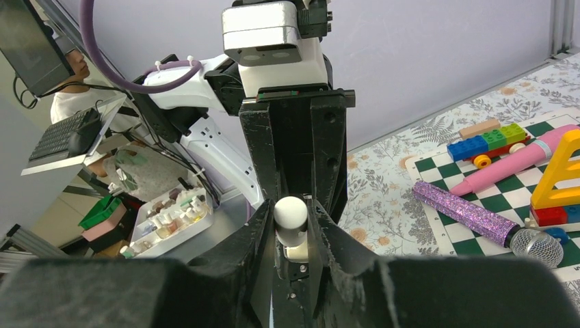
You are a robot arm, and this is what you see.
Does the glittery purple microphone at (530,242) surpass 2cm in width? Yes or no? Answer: yes
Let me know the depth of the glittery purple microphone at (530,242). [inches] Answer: 15.6
